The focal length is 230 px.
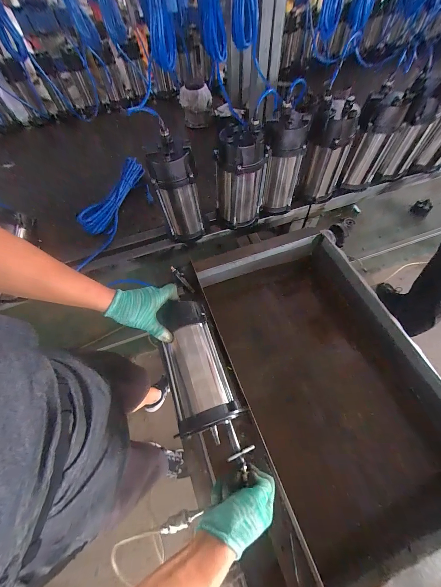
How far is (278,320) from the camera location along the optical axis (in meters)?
0.870

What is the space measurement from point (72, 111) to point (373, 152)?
1.260 metres

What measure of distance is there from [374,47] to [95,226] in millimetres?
1690

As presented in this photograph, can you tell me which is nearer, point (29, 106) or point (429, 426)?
point (429, 426)

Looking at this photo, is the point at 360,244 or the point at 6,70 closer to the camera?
the point at 6,70

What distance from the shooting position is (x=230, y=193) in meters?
0.657

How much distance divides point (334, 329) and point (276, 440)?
0.416 meters

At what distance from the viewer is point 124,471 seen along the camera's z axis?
0.452 meters

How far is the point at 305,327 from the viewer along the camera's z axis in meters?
0.851

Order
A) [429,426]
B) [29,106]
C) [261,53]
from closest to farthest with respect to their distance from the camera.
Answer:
[429,426], [261,53], [29,106]

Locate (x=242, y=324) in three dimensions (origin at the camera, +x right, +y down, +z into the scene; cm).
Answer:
(8.2, 11.7, 86.5)

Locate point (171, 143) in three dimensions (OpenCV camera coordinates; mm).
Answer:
(-122, -379, 581)

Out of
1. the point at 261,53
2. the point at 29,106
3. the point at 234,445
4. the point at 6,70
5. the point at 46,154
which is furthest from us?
the point at 46,154

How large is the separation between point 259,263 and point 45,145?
1207 millimetres

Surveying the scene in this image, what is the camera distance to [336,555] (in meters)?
0.486

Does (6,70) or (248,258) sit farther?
(6,70)

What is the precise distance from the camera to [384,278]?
145.8cm

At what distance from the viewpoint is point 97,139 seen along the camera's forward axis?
1.058 meters

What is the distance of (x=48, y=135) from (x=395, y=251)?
2037 mm

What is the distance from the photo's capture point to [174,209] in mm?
637

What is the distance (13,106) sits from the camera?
0.998 meters

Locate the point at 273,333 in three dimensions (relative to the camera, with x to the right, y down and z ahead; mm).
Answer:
(197, 152, 864)

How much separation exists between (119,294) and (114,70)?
3.670ft
